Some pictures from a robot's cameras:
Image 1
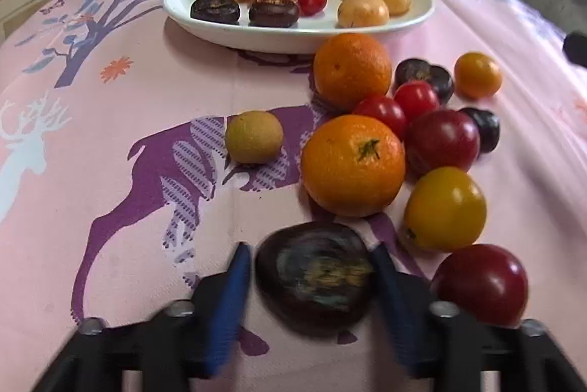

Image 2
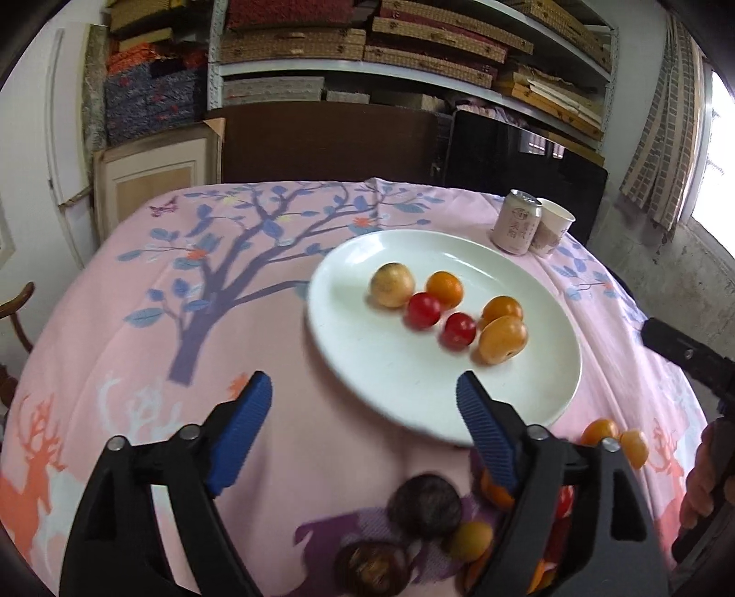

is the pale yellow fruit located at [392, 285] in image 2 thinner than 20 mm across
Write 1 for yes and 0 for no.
0
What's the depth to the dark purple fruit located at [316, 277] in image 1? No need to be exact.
103 mm.
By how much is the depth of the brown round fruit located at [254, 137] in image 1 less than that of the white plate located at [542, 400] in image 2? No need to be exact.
40 mm.
